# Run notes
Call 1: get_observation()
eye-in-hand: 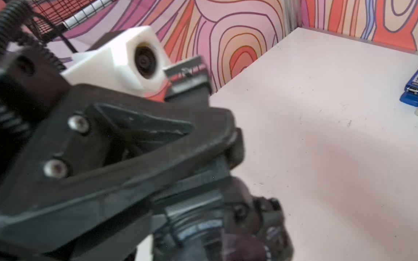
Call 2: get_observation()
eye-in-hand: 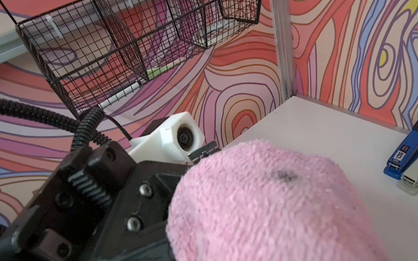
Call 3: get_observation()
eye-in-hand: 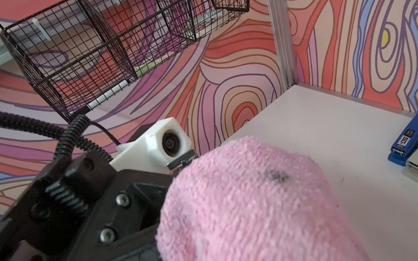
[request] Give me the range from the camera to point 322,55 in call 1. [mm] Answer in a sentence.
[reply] The camera is 566 mm from point 322,55 in call 1.
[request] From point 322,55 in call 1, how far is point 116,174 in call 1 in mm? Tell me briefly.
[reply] approx 592 mm
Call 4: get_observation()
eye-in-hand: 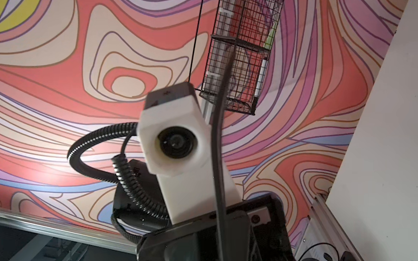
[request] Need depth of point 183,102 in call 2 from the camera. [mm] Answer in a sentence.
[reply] It's roughly 639 mm from the lens.
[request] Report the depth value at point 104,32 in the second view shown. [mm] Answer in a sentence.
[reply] I'd say 487 mm.
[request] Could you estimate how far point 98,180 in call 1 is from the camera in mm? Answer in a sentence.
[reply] It's about 89 mm away.
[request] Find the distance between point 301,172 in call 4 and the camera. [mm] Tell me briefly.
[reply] Close to 678 mm.
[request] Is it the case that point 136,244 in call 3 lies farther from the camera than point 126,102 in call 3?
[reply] no
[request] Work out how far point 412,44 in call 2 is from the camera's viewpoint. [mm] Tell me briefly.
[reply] About 449 mm.
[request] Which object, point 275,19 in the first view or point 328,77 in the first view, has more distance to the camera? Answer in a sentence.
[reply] Point 275,19 in the first view is the more distant one.
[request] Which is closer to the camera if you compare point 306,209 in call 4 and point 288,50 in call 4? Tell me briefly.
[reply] Closer: point 288,50 in call 4
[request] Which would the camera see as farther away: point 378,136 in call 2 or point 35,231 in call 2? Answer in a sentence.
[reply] Point 378,136 in call 2 is the farther one.
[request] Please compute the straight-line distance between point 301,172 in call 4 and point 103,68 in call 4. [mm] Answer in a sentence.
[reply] I'd say 588 mm.
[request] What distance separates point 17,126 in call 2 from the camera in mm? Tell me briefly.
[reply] Depth: 483 mm.
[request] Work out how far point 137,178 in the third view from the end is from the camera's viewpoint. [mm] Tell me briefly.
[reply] Somewhere near 145 mm.
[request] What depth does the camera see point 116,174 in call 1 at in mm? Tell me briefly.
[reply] About 90 mm from the camera.
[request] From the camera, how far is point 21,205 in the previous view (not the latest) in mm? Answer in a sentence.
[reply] It's 130 mm away.
